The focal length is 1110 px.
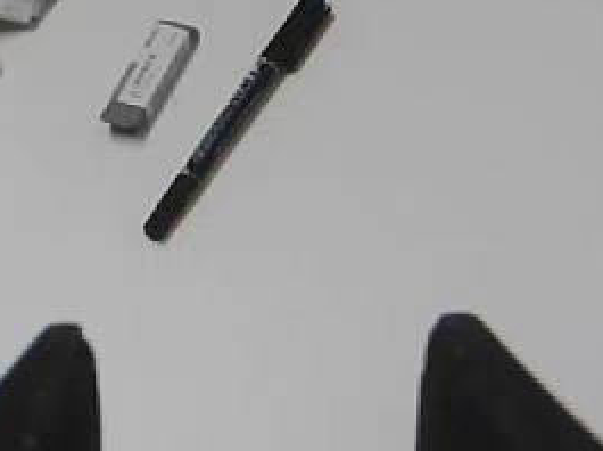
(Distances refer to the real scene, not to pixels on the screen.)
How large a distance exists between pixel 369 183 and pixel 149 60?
0.335ft

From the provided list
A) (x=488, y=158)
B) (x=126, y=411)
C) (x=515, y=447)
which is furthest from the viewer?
(x=488, y=158)

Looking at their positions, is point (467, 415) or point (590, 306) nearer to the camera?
point (467, 415)

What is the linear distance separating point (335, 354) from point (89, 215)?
10.6 centimetres

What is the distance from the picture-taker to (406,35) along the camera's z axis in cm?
46.0

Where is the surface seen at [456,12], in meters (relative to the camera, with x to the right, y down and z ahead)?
(0.065, -0.090, 0.467)

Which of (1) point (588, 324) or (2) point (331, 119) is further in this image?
(2) point (331, 119)

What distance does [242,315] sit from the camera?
0.384 metres

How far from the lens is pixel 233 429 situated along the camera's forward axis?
0.360 m

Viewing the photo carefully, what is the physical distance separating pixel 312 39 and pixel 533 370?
167 mm

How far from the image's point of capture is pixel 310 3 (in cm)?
45.6

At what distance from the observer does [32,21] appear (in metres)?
0.467

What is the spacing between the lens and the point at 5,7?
0.454 metres

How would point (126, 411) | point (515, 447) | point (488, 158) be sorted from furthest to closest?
point (488, 158) > point (126, 411) > point (515, 447)

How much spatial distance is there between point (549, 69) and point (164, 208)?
166 mm

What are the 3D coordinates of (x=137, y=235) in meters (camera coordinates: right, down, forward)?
(-0.059, 0.004, 0.403)

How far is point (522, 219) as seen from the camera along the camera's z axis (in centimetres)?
40.6

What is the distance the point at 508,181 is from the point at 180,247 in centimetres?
12.4

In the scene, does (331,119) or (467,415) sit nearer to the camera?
(467,415)

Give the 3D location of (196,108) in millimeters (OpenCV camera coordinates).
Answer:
(-41, -46, 439)

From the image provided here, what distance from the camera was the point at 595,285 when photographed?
0.389 metres

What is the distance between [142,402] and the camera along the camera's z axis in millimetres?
365

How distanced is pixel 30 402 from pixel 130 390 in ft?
0.901
